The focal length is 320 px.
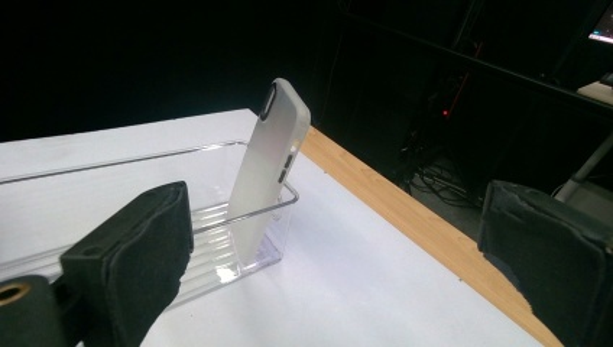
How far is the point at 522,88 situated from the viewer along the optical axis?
83.4 centimetres

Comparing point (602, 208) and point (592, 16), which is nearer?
point (592, 16)

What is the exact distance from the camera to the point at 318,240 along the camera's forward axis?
319mm

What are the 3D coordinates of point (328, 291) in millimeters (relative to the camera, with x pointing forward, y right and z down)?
(272, 20, 102)

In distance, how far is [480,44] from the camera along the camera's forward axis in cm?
155.7

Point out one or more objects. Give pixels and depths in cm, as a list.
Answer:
- phone (271, 165): 23.5 cm

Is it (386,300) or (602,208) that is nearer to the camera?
(386,300)

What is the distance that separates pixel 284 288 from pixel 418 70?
49.92 inches

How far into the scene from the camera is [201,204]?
1.075 ft

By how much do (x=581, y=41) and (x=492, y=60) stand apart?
1.395ft

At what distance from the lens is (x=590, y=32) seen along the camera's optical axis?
3.398 feet

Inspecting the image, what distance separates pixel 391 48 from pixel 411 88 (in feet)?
0.634

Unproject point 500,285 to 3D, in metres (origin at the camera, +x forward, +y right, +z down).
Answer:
(0.339, 0.212, 0.122)

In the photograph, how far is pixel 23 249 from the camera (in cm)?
25.1

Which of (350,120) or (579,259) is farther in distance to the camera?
(350,120)

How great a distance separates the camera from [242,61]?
3.266 ft

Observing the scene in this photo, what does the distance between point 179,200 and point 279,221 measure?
0.637ft

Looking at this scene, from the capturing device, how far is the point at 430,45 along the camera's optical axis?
988 mm
